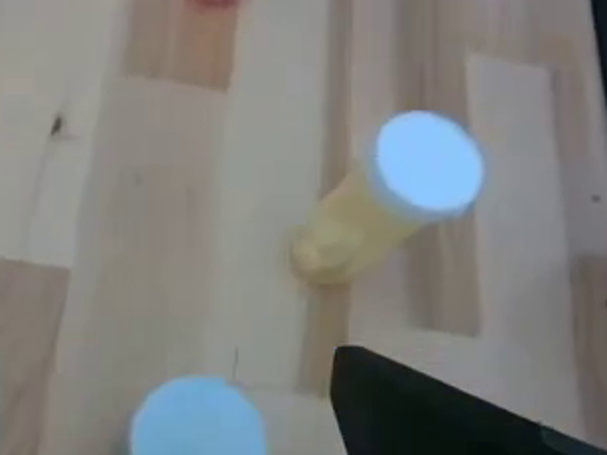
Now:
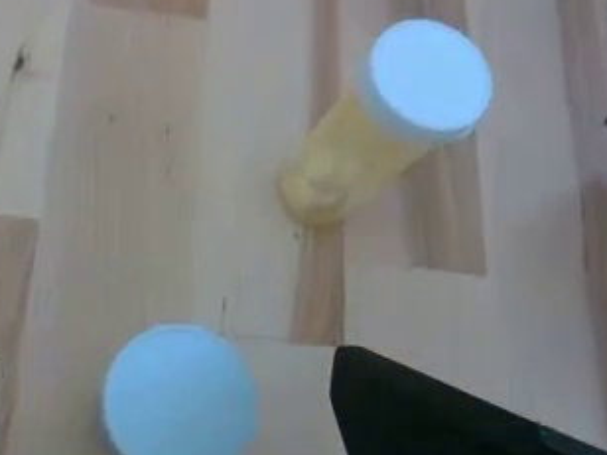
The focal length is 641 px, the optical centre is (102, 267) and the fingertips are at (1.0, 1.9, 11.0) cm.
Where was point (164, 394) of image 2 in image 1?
[183, 435]
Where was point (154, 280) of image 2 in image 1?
[172, 329]
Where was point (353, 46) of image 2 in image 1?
[362, 123]
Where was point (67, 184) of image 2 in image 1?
[97, 238]
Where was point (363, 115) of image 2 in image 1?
[368, 191]
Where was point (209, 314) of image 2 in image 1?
[223, 364]
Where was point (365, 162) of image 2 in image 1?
[369, 232]
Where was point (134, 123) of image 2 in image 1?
[160, 185]
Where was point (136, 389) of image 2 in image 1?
[159, 429]
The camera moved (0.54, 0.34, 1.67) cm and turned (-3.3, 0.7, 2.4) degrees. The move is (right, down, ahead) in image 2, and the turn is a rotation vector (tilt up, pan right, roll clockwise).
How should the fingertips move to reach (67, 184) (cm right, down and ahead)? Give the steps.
In image 1: (97, 238)
Lens distortion: small
Without the rotation = (97, 238) rotated by (3.3, -0.7, -2.4) degrees = (87, 201)
Disparity in x = 87 - 67 = 20 px
Pixels from centre = 87 - 102 = -15 px
Depth = (focal length · move right - pixels from centre · move ahead) / disparity = (641 · 0.54 - (-15) · 1.67) / 20 = (346.14 - (-25.05)) / 20 = 371.19 / 20 = 18.6 cm
Right of the camera = (x - centre x) · depth / focal length = (67 - 102) · 18.6 / 641 = -1.0 cm
Down from the camera = (y - centre y) · depth / focal length = (184 - 267) · 18.6 / 641 = -2.4 cm
From the fingertips = (right, down, depth) - fingertips = (-1.0, -2.4, 18.6) - (1.0, 1.9, 11.0) = (-2.0, -4.3, 7.6) cm
Between the fingers? no
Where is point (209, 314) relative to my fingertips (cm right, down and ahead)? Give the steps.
In image 1: (223, 364)
Lens distortion: small
Without the rotation = (223, 364) rotated by (3.3, -0.7, -2.4) degrees = (217, 321)
Disparity in x = 217 - 209 = 8 px, too small to triangulate
Estimated depth ≈ 18.0 cm
Right of the camera = (x - centre x) · depth / focal length = (209 - 102) · 18.0 / 641 = 3.0 cm
Down from the camera = (y - centre y) · depth / focal length = (314 - 267) · 18.0 / 641 = 1.3 cm
From the fingertips = (right, down, depth) - fingertips = (3.0, 1.3, 18.0) - (1.0, 1.9, 11.0) = (2.0, -0.6, 7.0) cm
Between the fingers? no
